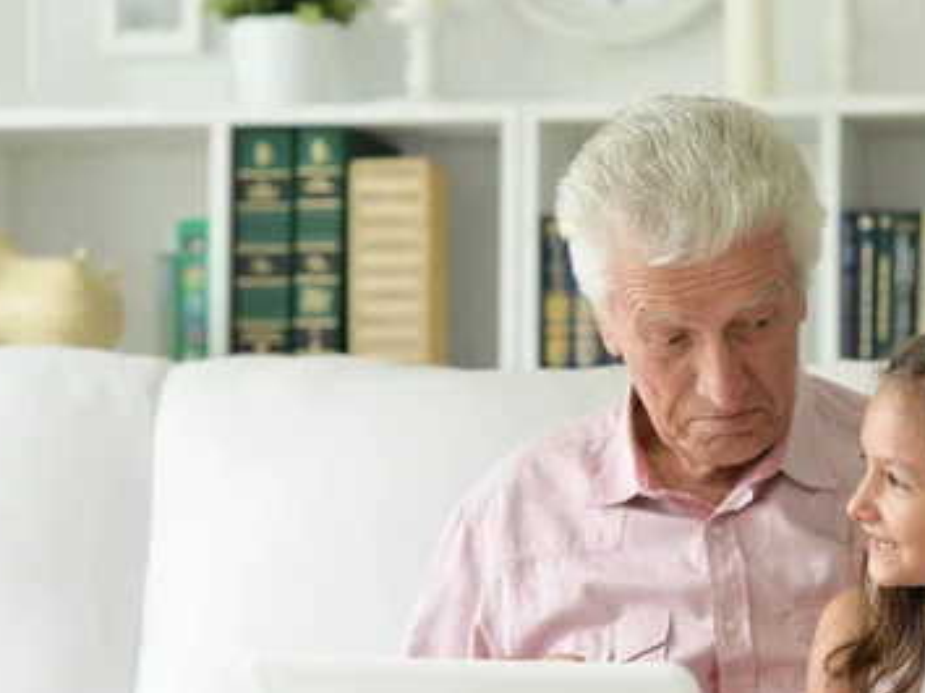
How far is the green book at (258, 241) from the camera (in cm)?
316.4
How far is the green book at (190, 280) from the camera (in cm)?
325.2
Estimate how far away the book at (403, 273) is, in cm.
312.9
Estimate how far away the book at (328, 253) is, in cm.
314.1
